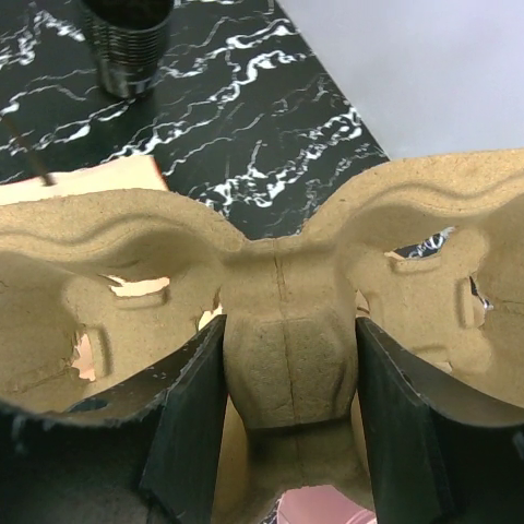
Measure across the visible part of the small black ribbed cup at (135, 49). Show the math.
Real size ~ 7.3 cm
Endpoints: (91, 49), (166, 49)
Size in the image = 166 - 91 = 75 px
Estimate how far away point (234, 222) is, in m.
0.54
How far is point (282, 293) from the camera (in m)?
0.12
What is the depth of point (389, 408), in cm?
9.1
